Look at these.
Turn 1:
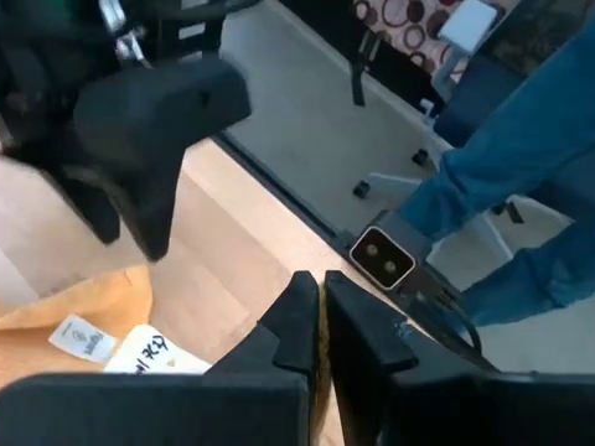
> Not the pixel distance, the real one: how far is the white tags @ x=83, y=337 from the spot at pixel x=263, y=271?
12.7 centimetres.
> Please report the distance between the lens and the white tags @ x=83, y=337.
22.7 centimetres.
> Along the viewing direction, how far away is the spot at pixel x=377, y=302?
8.5 centimetres.
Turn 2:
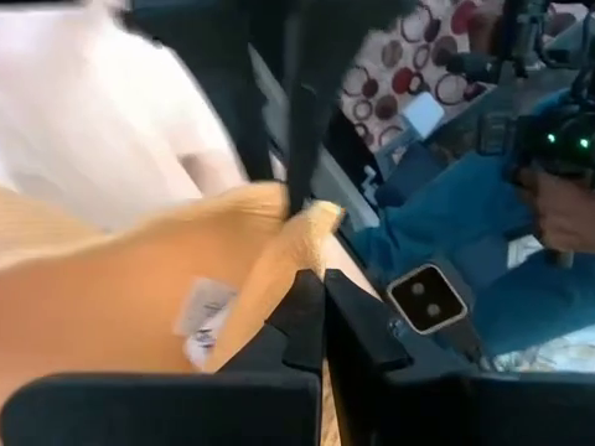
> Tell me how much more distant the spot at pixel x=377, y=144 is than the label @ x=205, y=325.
169.0 centimetres.
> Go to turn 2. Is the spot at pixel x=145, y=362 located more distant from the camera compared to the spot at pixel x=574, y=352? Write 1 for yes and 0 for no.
0
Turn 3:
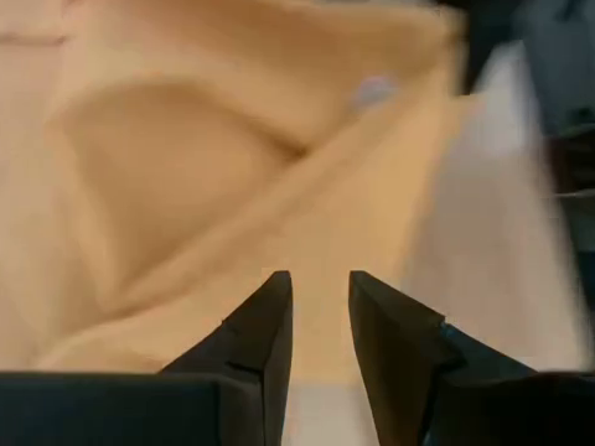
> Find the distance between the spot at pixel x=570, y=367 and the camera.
28.2 centimetres.
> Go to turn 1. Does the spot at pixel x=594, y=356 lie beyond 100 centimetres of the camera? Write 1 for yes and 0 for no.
1
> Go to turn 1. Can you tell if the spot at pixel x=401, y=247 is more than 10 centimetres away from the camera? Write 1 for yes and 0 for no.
1
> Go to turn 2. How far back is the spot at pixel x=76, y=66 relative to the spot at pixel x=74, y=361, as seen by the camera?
9.6 centimetres.
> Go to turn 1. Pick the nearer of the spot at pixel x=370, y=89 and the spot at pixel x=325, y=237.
The spot at pixel x=325, y=237.
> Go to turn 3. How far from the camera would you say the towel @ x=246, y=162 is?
20.7 centimetres.
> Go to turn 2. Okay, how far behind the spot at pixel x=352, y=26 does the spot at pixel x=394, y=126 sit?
169.0 centimetres.
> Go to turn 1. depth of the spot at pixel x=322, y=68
203.0 centimetres.
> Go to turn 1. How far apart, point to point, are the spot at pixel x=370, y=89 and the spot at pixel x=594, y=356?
145.5 centimetres.
